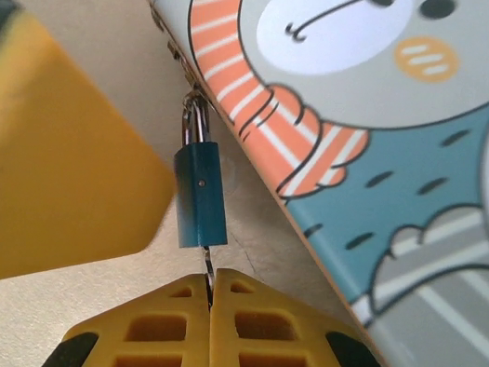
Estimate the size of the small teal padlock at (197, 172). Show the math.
Real size ~ 3.9 cm
Edge pixels: (192, 91), (203, 246)
Size in the image = sqrt((203 - 192)**2 + (246 - 91)**2) = 155 px
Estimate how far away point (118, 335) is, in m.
0.064
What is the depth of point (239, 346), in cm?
6.0
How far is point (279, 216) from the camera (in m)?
0.121
